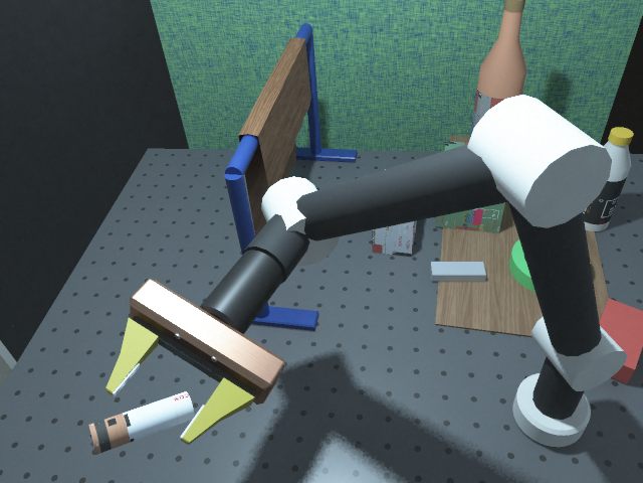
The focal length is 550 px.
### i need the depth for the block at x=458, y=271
Approx. 0.819 metres.

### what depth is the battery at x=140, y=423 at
Approx. 0.385 metres.

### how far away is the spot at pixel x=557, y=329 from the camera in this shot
Approx. 0.502 metres.

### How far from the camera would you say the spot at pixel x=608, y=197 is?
Approx. 0.838 metres.

